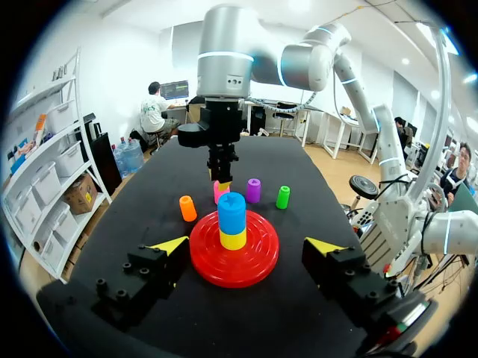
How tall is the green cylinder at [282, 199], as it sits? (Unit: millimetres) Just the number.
54
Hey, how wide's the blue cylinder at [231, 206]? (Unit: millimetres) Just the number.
38
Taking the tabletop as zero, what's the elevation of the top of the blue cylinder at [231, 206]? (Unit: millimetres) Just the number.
120
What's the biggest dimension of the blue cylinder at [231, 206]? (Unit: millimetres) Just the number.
64
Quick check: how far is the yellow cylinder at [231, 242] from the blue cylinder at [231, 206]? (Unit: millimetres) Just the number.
71
